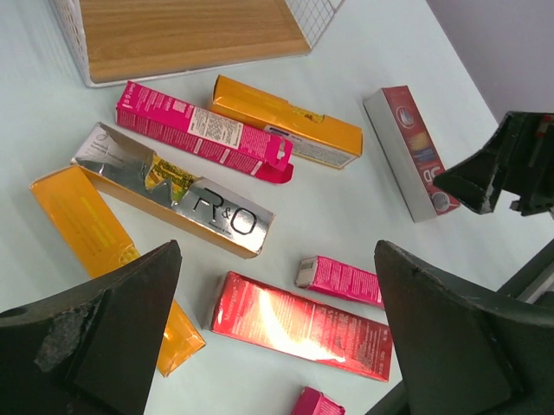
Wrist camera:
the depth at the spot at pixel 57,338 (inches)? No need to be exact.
3

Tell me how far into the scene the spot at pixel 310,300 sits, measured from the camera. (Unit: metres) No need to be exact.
0.34

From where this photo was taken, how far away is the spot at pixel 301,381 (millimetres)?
349

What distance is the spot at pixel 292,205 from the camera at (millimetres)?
406

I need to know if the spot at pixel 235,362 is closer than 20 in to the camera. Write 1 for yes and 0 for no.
1

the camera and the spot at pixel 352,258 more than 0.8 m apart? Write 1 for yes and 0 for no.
0

